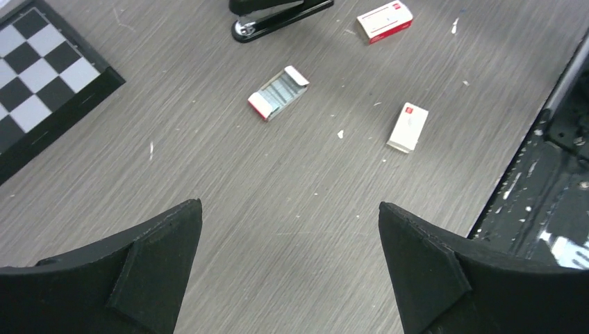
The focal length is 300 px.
what depth is the small white staple box at (x=410, y=124) at
1) 16.0 centimeters
2) 10.6 centimeters
3) 24.2 centimeters
4) 36.5 centimeters
=> 4) 36.5 centimeters
How far is the small white staple box at (x=410, y=124) laterally from where the fingertips are?
1) 14.4 centimeters to the left
2) 14.4 centimeters to the right
=> 2) 14.4 centimeters to the right
